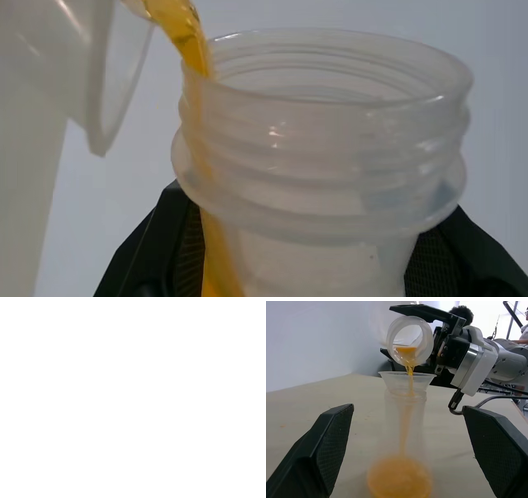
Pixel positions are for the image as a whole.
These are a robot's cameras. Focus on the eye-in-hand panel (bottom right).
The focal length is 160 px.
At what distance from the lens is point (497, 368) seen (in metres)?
0.228

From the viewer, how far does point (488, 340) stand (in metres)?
0.210

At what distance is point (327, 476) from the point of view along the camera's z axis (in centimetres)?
6.5

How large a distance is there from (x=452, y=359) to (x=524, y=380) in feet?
0.460

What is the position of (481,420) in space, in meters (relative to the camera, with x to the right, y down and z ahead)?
(0.043, 0.010, 0.081)

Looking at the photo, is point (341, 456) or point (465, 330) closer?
point (341, 456)

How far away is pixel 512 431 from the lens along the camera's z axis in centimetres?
6.6

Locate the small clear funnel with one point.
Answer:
(407, 378)

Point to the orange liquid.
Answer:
(408, 368)

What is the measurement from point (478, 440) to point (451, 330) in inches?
6.04

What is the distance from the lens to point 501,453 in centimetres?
6.6

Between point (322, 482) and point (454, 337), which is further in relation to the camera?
point (454, 337)

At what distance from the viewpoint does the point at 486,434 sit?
7.6 centimetres

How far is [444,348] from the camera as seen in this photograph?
18.0cm

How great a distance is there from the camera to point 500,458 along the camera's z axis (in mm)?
67

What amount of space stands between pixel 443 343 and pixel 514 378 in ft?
0.451

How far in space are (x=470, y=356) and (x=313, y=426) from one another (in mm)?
161

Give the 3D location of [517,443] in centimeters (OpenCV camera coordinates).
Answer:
(4.6, 1.6, 6.0)
